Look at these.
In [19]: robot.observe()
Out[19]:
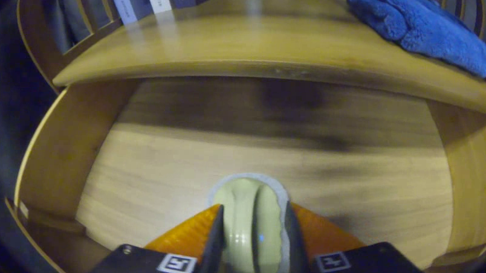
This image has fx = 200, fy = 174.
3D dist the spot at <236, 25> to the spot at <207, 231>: 0.193 m
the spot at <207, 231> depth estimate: 0.106 m
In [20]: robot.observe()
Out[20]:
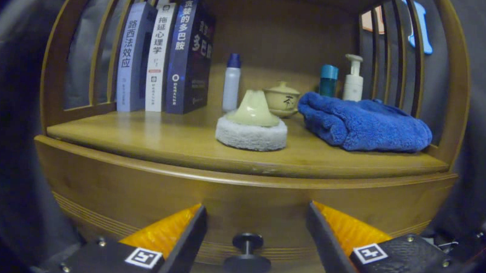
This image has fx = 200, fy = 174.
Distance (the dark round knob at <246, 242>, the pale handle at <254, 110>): 0.140 m
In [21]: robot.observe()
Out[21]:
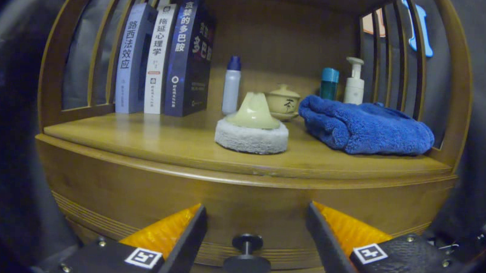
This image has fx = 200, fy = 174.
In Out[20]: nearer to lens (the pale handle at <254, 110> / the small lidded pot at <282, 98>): the pale handle
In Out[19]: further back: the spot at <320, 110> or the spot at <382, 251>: the spot at <320, 110>
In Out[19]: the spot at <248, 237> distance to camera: 0.114 m
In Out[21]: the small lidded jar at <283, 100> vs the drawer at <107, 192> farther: the small lidded jar
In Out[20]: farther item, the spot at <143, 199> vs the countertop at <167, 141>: the countertop at <167, 141>
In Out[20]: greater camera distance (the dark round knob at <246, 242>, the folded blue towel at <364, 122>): the folded blue towel
